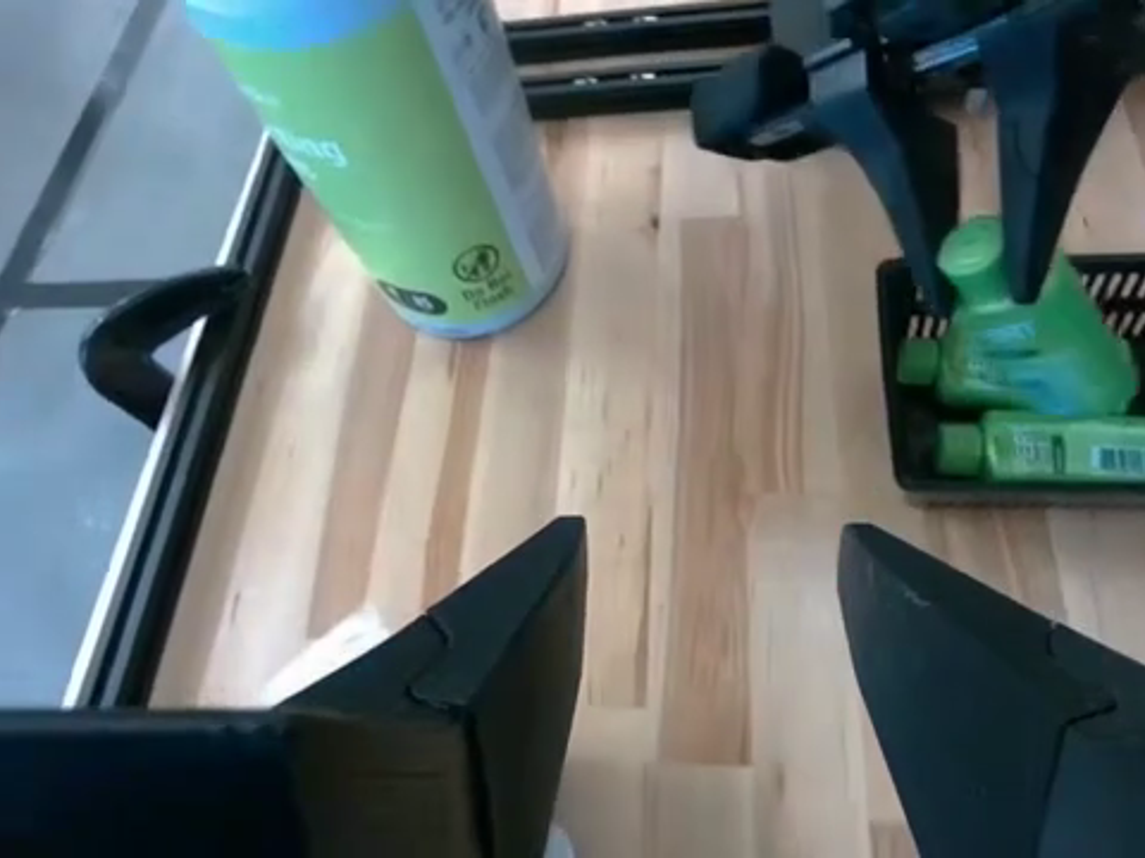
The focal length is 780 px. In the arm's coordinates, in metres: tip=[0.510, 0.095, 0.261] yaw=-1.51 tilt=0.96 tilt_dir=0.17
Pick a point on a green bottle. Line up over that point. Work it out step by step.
Green bottle: at (1022, 334)
Where the gripper would land: (769, 820)
Offset right in the image ≈ 0.109 m
Offset up in the image ≈ 0.147 m
Image right, in the arm's axes = (cos(yaw), sin(yaw)) = (cos(-1.51), sin(-1.51)) = (0.061, -0.998)
Image up, in the arm's axes = (-sin(yaw), cos(yaw)) = (0.998, 0.061)
Move = offset right * image right + offset up * image up = 0.109 * (0.061, -0.998) + 0.147 * (0.998, 0.061) = (0.153, -0.100) m
New position = tip + move = (0.510, 0.095) + (0.153, -0.100) = (0.663, -0.005) m
Distance to move = sqrt(0.153^2 + (-0.100)^2) = 0.183 m
Lined up to begin with (within 0.02 m)? 0.183 >= 0.02, so no
